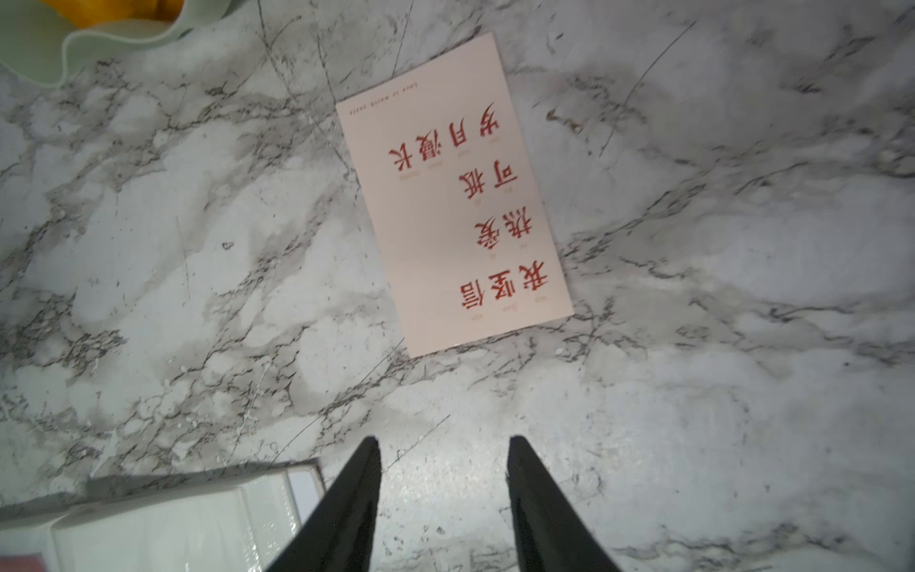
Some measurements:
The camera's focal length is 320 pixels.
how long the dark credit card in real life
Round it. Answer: There isn't a dark credit card in this view.
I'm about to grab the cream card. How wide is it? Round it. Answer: 4 in.
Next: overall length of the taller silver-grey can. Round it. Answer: I can't spot any taller silver-grey can.
